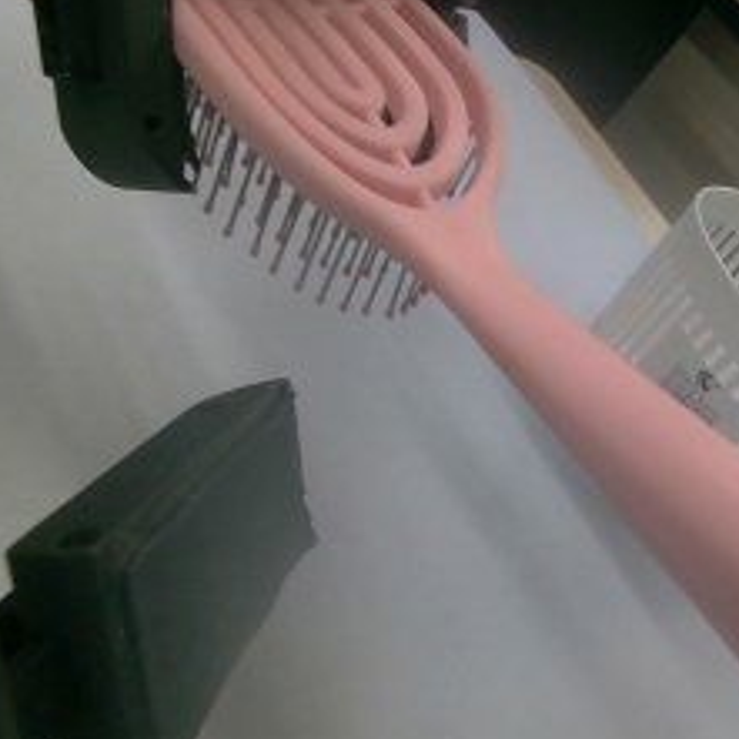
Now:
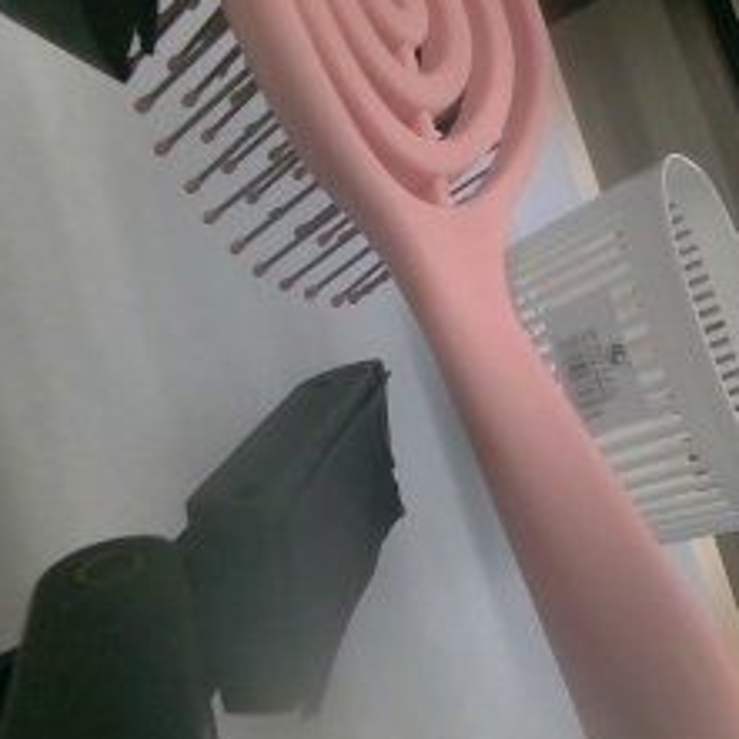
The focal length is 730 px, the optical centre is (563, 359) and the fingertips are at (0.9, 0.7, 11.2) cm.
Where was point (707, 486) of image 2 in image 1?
out of view
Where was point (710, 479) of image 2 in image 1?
out of view
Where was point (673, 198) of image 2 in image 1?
[717, 226]
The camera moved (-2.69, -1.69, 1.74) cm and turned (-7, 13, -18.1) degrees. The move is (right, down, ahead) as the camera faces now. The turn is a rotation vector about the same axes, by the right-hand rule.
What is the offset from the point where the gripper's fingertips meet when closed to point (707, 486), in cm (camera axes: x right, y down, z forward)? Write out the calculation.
Match in image 1: out of view, so can't triangulate
Estimated depth ≈ 26.1 cm
Right of the camera = (x - centre x) · depth / focal length = (707 - 563) · 26.1 / 730 = 5.1 cm
Down from the camera = (y - centre y) · depth / focal length = (486 - 359) · 26.1 / 730 = 4.5 cm
Offset = (right, down, depth) - fingertips = (5.1, 4.5, 26.1) - (0.9, 0.7, 11.2) = (4.2, 3.8, 14.9) cm
Between the fingers? no
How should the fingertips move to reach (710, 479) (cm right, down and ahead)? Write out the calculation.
Match in image 1: out of view, so can't triangulate
Estimated depth ≈ 25.9 cm
Right of the camera = (x - centre x) · depth / focal length = (710 - 563) · 25.9 / 730 = 5.2 cm
Down from the camera = (y - centre y) · depth / focal length = (479 - 359) · 25.9 / 730 = 4.3 cm
Offset = (right, down, depth) - fingertips = (5.2, 4.3, 25.9) - (0.9, 0.7, 11.2) = (4.3, 3.6, 14.7) cm
Between the fingers? no
